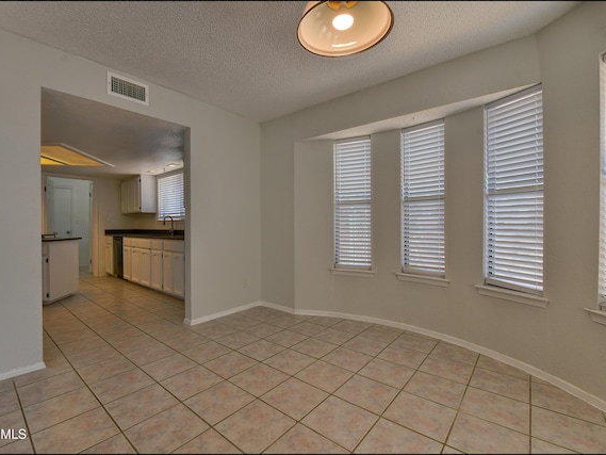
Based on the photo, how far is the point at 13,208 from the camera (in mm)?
1960

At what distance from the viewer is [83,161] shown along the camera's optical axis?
4.51 metres

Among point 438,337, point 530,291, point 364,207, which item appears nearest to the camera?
point 530,291

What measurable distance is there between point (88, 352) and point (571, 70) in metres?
4.25

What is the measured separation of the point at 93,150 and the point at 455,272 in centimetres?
494

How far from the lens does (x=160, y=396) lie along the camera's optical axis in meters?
1.80

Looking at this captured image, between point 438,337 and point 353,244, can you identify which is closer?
point 438,337

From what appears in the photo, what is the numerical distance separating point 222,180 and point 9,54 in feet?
6.55

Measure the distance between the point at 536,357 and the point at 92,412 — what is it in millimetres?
3028

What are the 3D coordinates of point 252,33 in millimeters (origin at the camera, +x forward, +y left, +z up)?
(2042, 370, 1417)

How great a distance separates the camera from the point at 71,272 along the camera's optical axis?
4180 mm

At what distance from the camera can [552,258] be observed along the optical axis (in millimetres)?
2046

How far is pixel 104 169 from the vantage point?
17.4 feet

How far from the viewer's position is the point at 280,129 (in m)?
3.72

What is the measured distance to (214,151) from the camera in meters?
3.39

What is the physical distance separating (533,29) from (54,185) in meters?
8.19

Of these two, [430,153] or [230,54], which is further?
[430,153]

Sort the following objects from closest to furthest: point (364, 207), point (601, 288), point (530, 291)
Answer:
point (601, 288) → point (530, 291) → point (364, 207)

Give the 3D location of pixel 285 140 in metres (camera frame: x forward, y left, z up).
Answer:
(3.67, 0.23, 1.14)

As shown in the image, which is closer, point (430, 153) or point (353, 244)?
point (430, 153)

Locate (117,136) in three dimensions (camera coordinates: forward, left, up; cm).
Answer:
(343, 232, 113)

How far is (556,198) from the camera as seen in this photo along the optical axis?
6.60 ft

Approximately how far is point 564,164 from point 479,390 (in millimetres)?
1626
